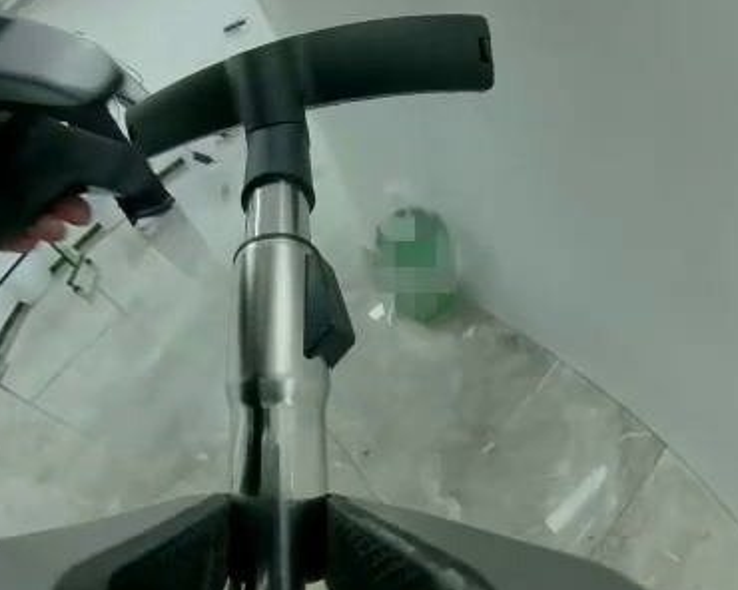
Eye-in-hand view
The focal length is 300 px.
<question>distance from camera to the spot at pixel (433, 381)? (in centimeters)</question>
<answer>42.0cm</answer>
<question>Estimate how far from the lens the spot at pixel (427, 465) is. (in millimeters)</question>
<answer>342mm</answer>
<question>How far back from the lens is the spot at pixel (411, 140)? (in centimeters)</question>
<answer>37.8cm</answer>
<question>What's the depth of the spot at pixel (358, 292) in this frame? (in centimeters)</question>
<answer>58.9cm</answer>
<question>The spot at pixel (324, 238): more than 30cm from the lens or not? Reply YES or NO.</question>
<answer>YES</answer>
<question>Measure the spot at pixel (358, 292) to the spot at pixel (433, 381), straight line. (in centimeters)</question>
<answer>23.7cm</answer>
